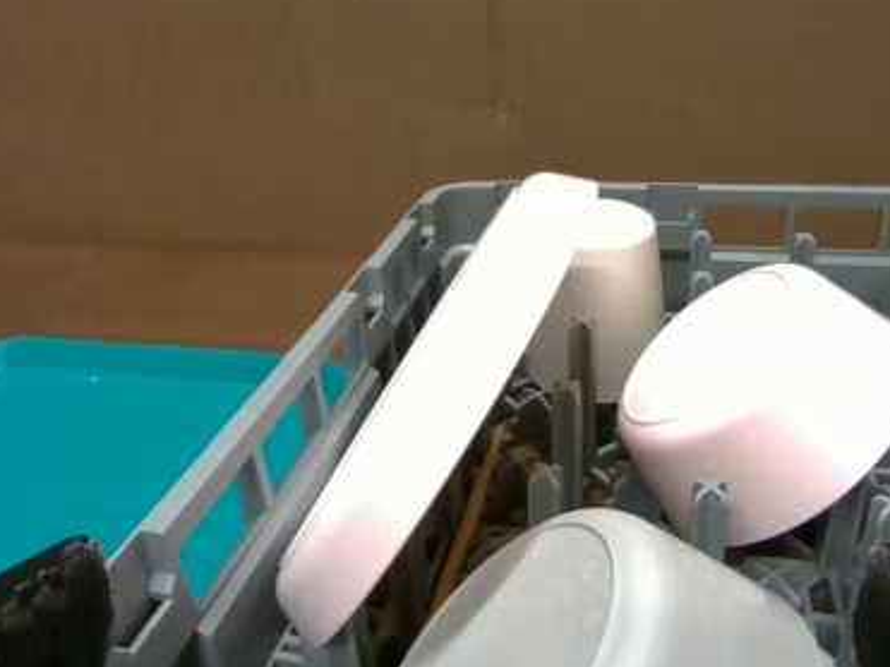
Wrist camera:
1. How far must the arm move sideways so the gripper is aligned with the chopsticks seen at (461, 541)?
9 mm left
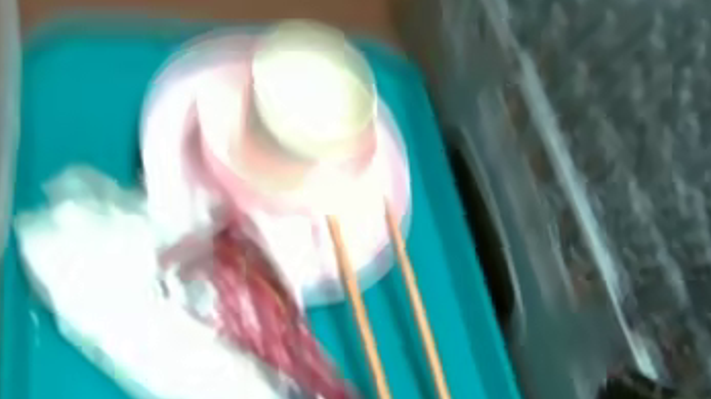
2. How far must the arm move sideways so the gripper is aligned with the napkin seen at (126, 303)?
83 mm left
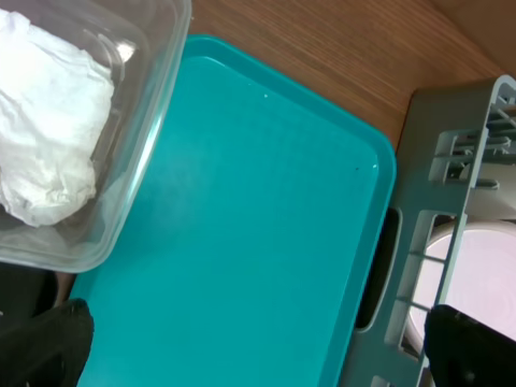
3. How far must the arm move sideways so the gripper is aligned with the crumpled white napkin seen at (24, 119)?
160 mm left
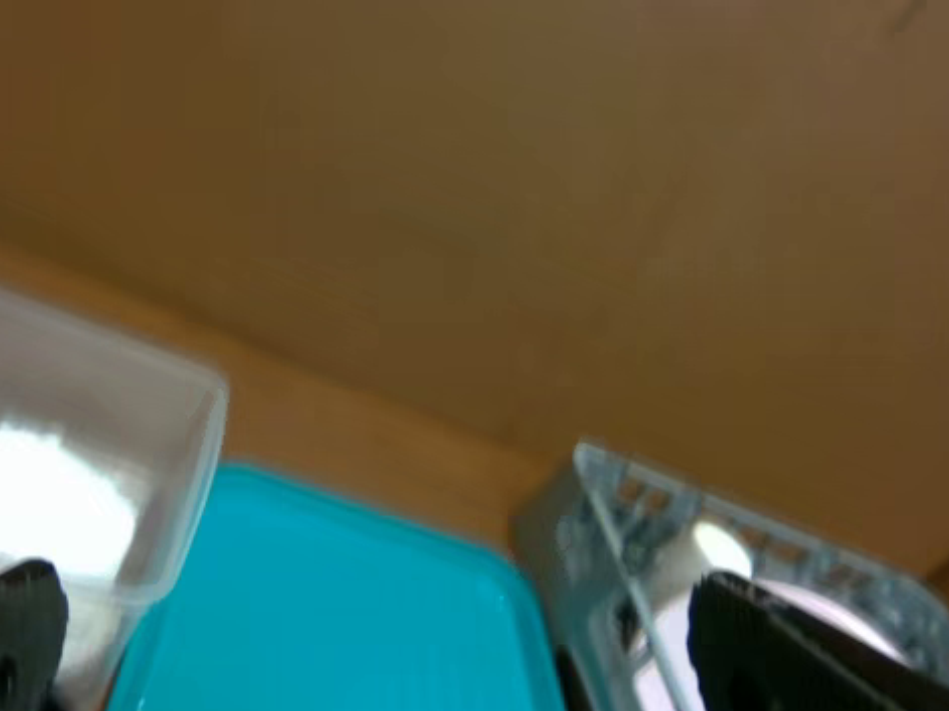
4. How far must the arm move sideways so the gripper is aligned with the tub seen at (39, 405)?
230 mm left
